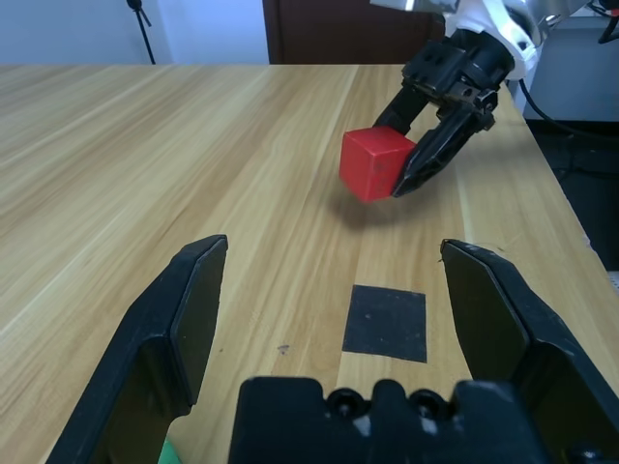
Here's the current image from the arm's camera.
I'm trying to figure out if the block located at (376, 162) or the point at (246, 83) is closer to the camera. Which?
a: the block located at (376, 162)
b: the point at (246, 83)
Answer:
a: the block located at (376, 162)
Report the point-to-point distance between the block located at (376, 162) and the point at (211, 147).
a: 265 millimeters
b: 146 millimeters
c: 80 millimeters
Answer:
a: 265 millimeters
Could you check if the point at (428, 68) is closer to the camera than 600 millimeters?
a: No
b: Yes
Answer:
b: Yes
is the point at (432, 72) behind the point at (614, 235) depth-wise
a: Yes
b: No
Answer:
b: No
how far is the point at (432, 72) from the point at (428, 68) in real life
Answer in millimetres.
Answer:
8 millimeters.
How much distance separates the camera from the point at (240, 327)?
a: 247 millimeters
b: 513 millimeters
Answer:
a: 247 millimeters
